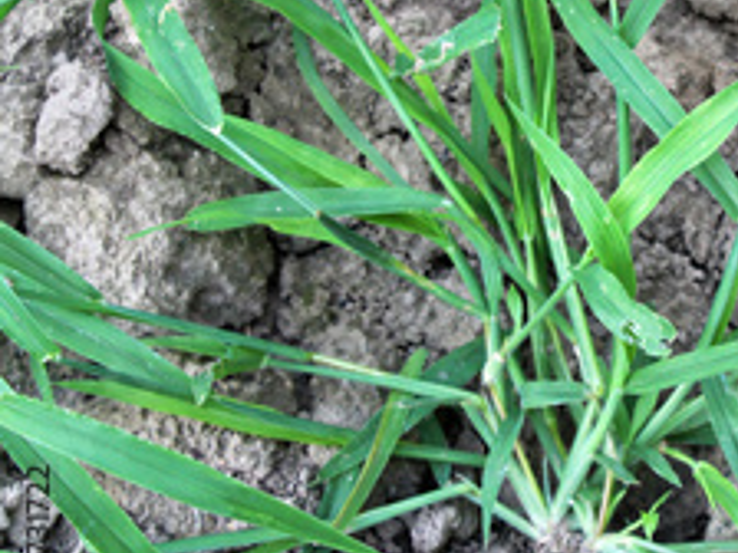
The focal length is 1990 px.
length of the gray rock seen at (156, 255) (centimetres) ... 5
